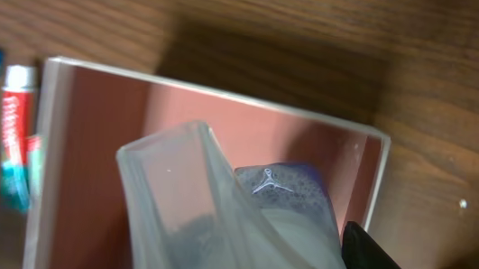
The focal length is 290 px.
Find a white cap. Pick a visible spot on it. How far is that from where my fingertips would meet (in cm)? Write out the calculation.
Where the fingertips would meet: at (275, 246), depth ≈ 9.5 cm
White cap: at (19, 72), depth ≈ 26.3 cm
Ahead = object depth − fingertip depth = 26.3 − 9.5 = 16.8 cm
Right of the fingertips ≈ -23.3 cm
Down from the fingertips ≈ -9.5 cm
Distance = √(ahead² + right² + down²) = √(16.8² + (-23.3)² + (-9.5)²) = 30.3 cm
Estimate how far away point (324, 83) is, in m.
0.220
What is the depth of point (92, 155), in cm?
20.6
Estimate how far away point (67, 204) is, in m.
0.193
